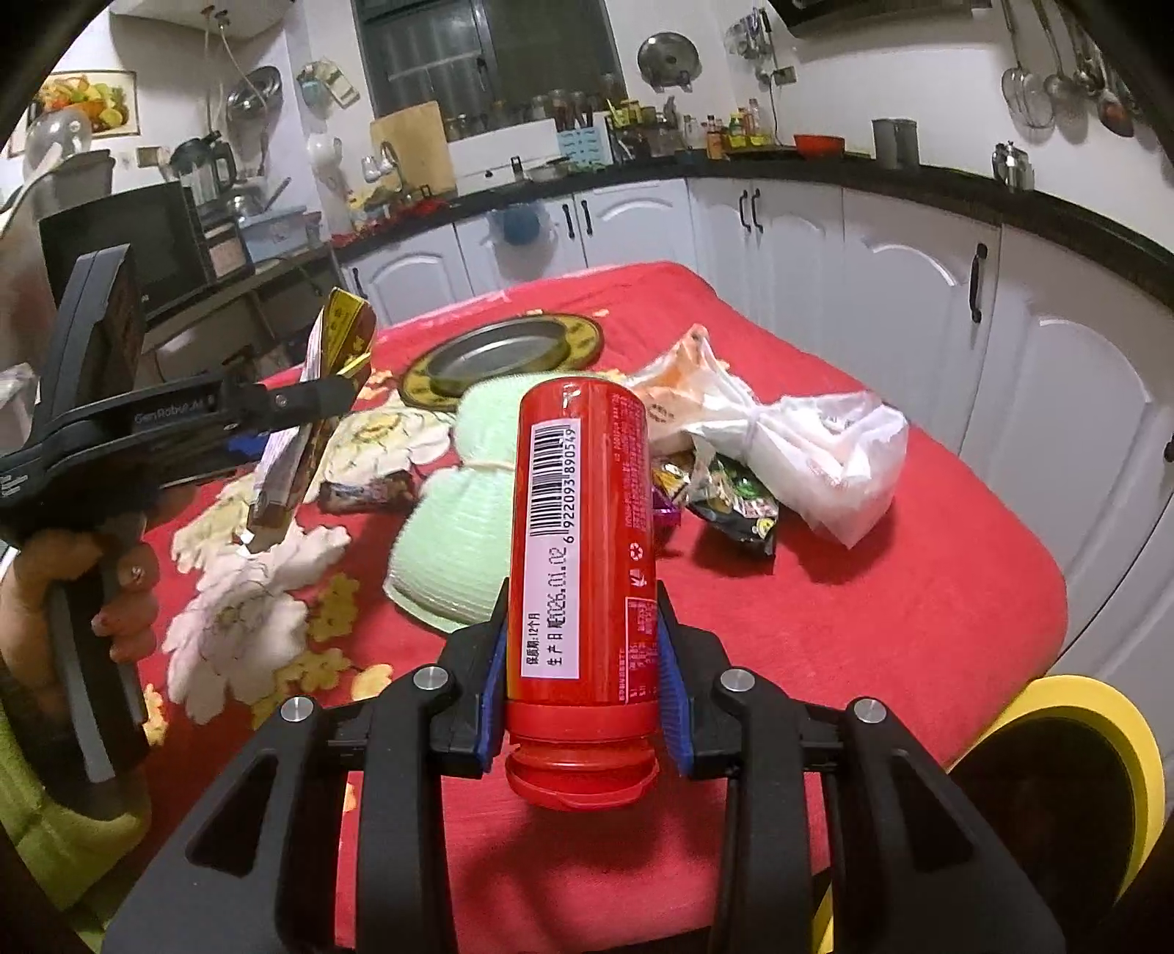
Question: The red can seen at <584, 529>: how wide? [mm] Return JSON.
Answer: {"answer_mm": 32}

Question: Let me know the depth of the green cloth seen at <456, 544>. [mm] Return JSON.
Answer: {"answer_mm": 182}

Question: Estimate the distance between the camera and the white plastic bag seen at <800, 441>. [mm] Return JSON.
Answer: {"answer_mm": 187}

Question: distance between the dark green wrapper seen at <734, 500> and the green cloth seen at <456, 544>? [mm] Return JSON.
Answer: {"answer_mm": 125}

